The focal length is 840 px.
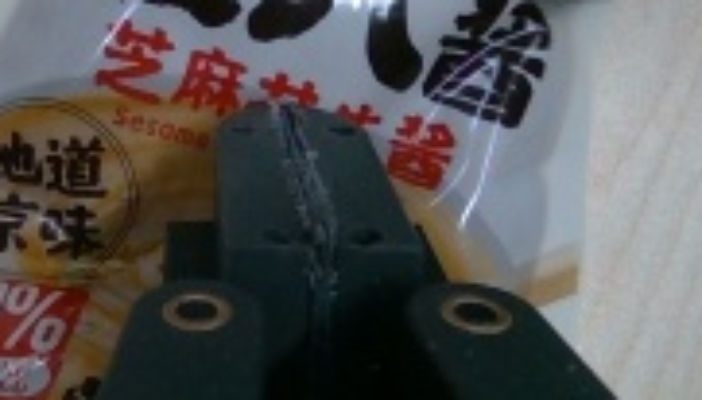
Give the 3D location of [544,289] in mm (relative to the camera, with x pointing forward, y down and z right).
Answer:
(125, 12, 26)

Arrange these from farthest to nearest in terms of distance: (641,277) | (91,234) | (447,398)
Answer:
(641,277) → (91,234) → (447,398)

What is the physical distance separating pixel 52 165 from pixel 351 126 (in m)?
0.04

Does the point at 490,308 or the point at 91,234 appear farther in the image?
the point at 91,234

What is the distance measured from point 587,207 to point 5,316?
0.271 ft

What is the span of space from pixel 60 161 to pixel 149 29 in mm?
20

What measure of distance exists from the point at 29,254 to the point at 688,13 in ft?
0.35

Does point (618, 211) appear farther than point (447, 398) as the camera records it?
Yes

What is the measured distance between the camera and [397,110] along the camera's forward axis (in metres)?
0.10

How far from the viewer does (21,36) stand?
0.343 ft

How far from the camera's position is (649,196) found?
0.13 meters

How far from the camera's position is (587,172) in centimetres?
13.1

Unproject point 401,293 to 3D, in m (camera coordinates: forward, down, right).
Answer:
(0.074, 0.008, 0.004)

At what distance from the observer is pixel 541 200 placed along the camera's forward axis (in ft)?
0.41

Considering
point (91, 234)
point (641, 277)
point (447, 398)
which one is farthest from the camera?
point (641, 277)

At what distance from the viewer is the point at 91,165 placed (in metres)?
0.09

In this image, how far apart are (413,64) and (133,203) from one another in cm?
3.8

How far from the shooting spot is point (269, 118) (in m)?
0.09

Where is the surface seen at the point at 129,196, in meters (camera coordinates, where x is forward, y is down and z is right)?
(0.093, 0.000, -0.025)

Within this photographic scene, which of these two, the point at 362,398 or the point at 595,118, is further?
the point at 595,118

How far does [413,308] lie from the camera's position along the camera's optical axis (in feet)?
0.23

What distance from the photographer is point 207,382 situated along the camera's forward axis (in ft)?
0.20
